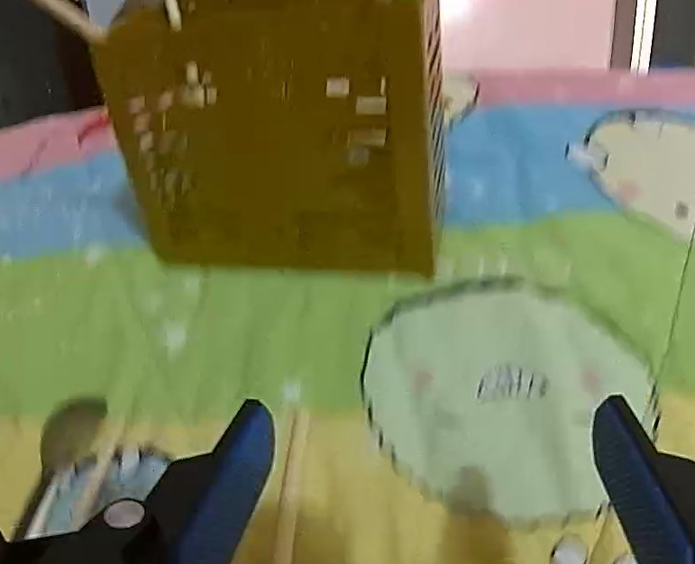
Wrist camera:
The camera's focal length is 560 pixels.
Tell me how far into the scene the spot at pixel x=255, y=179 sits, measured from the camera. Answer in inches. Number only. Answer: 9.7
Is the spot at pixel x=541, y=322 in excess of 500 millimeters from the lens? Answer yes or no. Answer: No
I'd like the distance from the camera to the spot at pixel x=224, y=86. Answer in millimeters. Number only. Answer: 219
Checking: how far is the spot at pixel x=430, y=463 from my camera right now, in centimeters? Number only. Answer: 18.6
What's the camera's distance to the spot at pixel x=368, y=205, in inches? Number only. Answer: 9.6
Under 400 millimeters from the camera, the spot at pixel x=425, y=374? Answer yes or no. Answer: Yes
